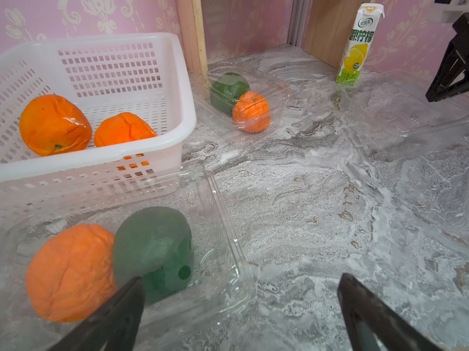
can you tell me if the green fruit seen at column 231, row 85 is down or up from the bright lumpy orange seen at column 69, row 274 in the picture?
Up.

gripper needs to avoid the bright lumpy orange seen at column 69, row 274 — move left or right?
Right.

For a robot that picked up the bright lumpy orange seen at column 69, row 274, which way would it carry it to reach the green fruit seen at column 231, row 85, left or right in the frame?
Right.

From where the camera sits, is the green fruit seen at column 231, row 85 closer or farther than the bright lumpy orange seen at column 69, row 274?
Farther.

